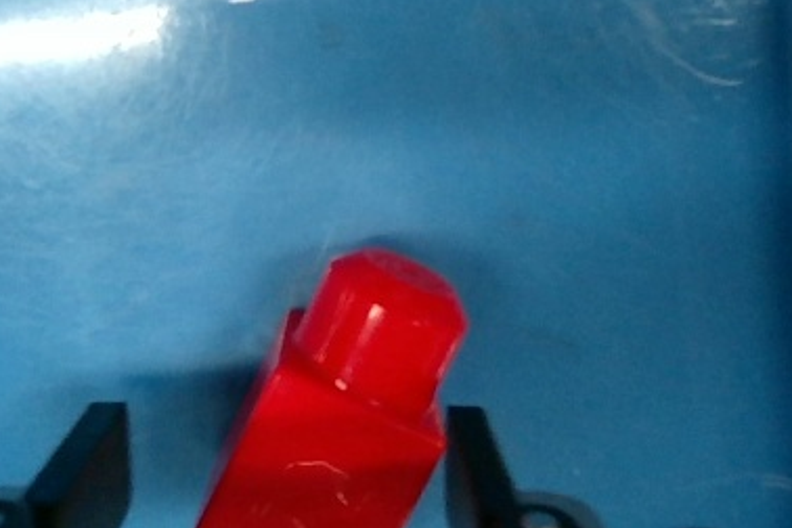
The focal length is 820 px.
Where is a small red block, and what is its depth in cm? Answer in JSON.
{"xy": [330, 453], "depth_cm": 13.4}
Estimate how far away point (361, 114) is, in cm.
15.3
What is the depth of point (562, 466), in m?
0.164
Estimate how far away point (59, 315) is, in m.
0.161
